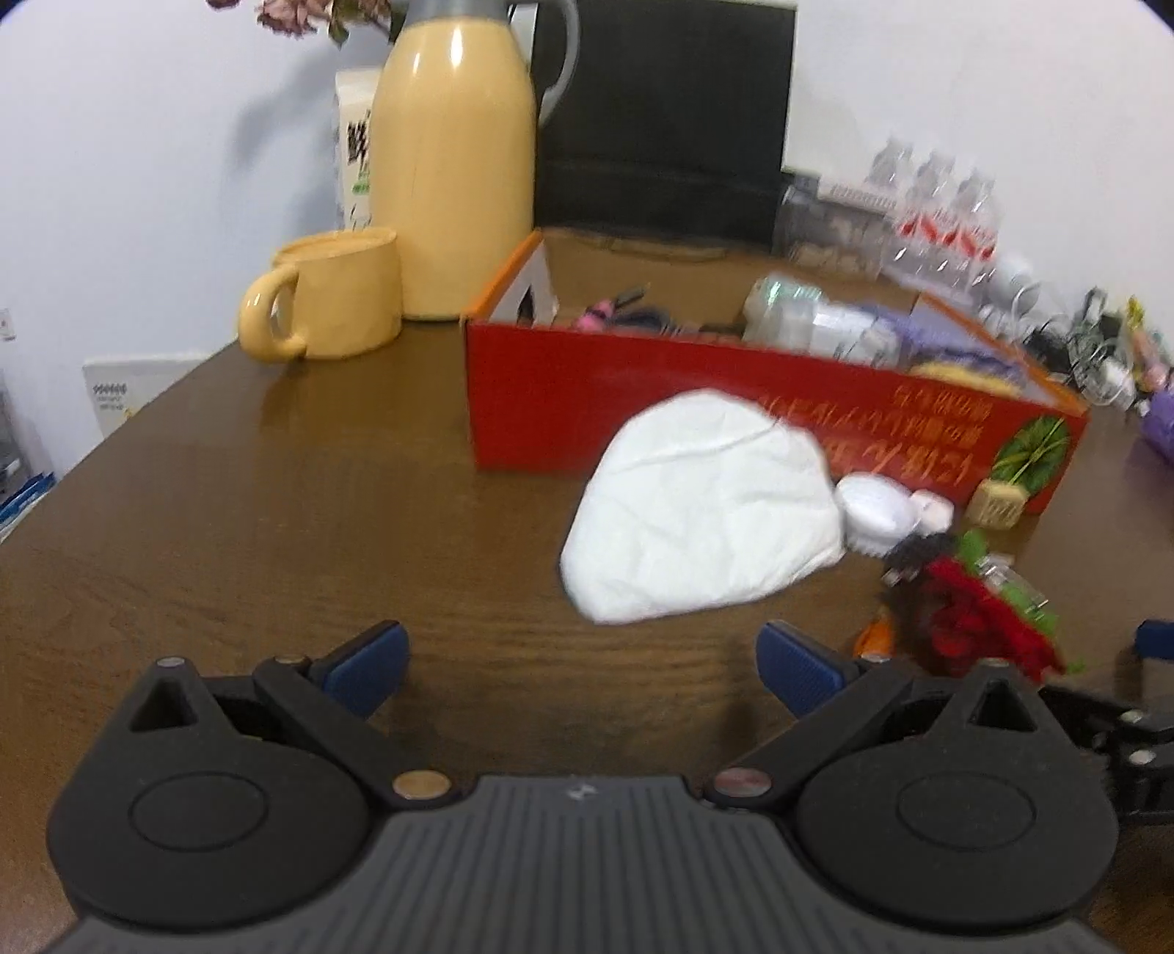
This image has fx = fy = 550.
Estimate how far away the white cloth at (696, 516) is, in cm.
20.2
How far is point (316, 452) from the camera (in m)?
0.253
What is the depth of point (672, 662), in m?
0.165
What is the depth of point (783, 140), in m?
0.421
